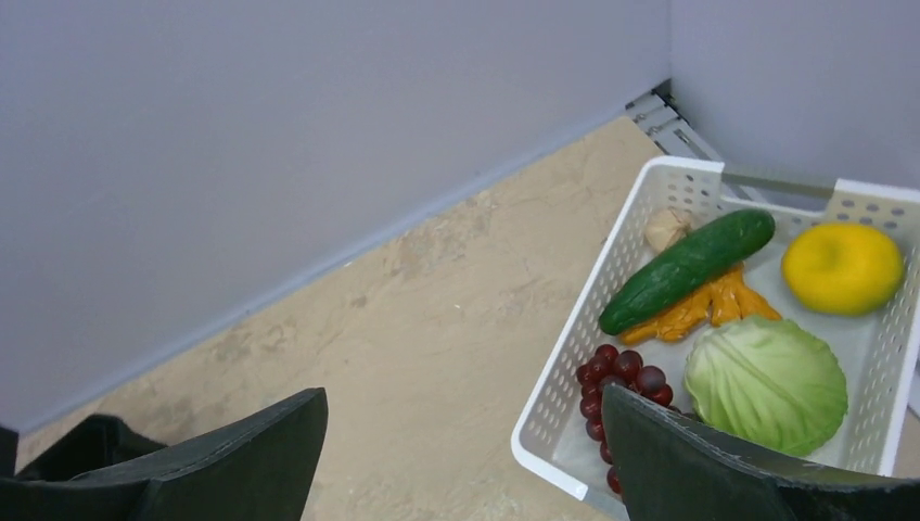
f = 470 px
<question>L/R offset to the pale green cabbage @ (765,380) from the tips? I need it in cm. Answer in JSON. Count left as positive.</question>
<answer>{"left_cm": -19.6}</answer>
<question>does the green cucumber @ (732,238) fall within 20 centimeters of gripper tips
Answer in JSON.</question>
<answer>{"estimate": false}</answer>
<question>How far must the fingertips go to be at the yellow lemon @ (841,259)? I need it in cm. Answer in JSON.</question>
<answer>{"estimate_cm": 34.2}</answer>
<question>How deep is the pale green cabbage @ (765,380) relative to the fingertips, in the gripper's pointing direction? I need it in cm. Answer in JSON.</question>
<answer>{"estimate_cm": 8.9}</answer>
